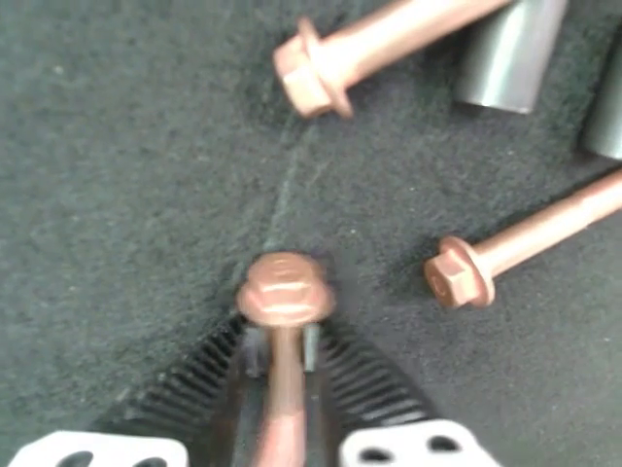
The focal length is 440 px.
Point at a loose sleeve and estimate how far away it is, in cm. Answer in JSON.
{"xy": [510, 49], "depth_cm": 9.3}
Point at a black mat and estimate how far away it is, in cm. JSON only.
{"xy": [117, 175], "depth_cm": 9.7}
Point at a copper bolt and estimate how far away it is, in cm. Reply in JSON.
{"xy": [285, 291], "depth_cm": 10.4}
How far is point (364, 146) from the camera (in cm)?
10.6
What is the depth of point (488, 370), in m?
0.149
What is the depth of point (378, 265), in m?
0.123
